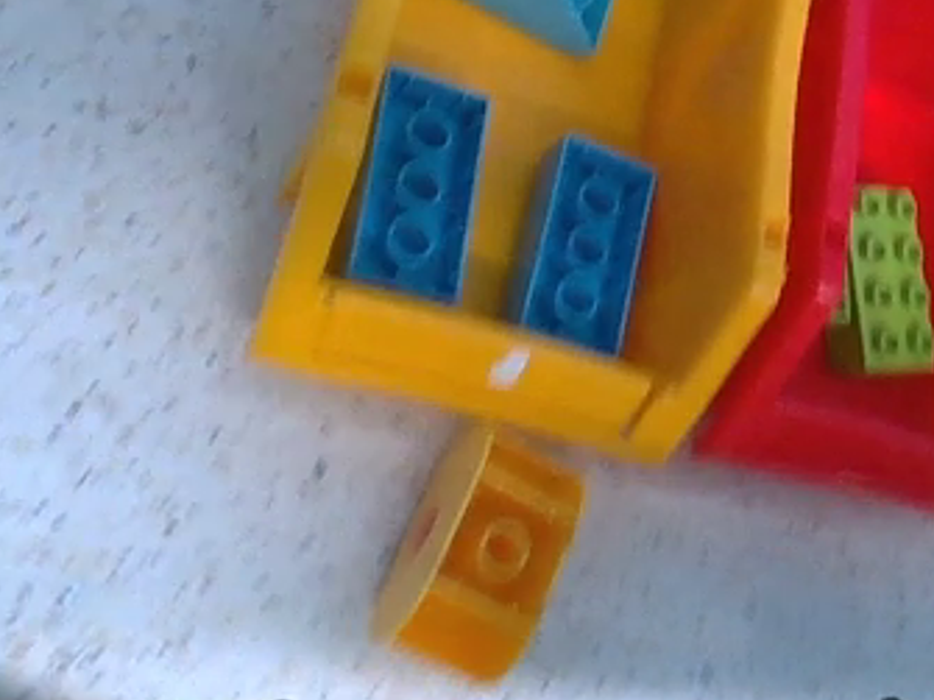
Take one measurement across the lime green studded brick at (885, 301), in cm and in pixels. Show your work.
Physical span ≈ 6.6 cm
Edges: (885, 188), (885, 375)
Span in pixels = 375 − 188 = 187 px
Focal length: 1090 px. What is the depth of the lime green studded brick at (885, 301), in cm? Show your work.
Distance from the camera = focal length × physical span ÷ span in pixels = 1090 × 6.6 ÷ 187 = 38.5 cm
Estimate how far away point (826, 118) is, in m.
0.30
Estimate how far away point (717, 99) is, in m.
0.32
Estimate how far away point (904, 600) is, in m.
0.38
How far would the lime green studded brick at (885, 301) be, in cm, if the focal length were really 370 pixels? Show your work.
Distance from the camera = focal length × physical span ÷ span in pixels = 370 × 6.6 ÷ 187 = 13.1 cm
